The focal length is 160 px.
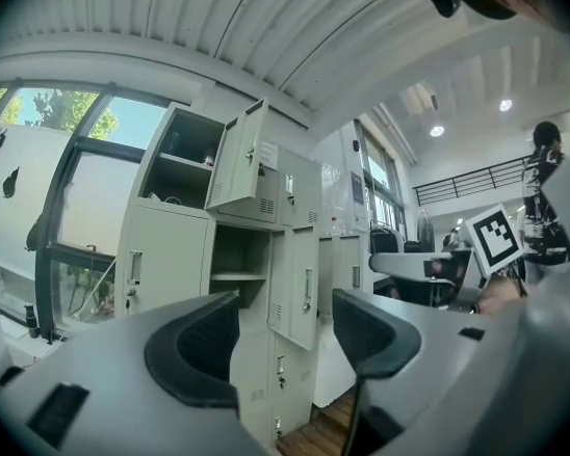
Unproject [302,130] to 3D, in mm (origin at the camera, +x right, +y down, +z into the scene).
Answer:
(195, -1123, 1612)

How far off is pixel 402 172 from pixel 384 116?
2.334 m

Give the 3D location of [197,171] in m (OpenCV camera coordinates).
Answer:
(-0.390, -0.245, 0.621)

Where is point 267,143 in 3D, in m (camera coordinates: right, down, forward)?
(-0.090, -0.433, 0.743)

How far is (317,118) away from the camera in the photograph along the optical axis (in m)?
1.516

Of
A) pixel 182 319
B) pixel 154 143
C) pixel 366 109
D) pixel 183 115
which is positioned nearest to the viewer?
pixel 182 319

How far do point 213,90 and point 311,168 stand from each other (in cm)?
116.1

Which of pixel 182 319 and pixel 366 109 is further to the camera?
pixel 366 109

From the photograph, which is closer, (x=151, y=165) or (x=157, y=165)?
(x=151, y=165)

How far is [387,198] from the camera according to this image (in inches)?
147.60

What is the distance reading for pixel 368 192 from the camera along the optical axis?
3052 millimetres

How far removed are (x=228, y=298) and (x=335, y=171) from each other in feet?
4.241

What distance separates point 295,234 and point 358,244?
327 millimetres

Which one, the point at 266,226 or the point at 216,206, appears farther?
the point at 266,226

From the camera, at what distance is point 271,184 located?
0.731 metres

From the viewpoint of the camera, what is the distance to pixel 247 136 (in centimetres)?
49.3

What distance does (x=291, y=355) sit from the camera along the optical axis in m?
0.657

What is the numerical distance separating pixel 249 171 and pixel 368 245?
2.157m

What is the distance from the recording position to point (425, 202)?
15.852 feet

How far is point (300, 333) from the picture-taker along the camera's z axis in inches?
19.01

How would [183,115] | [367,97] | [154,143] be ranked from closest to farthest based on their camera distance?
1. [154,143]
2. [183,115]
3. [367,97]

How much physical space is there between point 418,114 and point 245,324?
20.184 ft

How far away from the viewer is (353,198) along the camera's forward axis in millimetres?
1994
